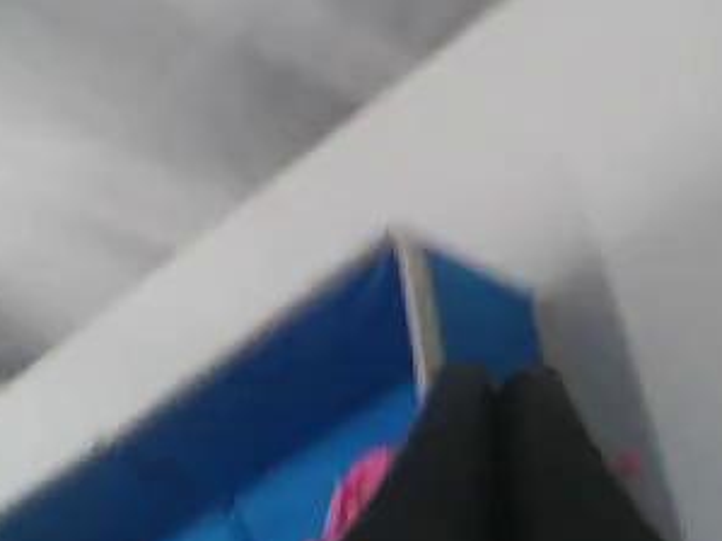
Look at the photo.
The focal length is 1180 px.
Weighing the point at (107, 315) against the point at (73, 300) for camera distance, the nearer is the point at (107, 315).
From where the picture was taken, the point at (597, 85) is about 55.7 centimetres away.
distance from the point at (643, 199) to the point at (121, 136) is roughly 42.1 centimetres
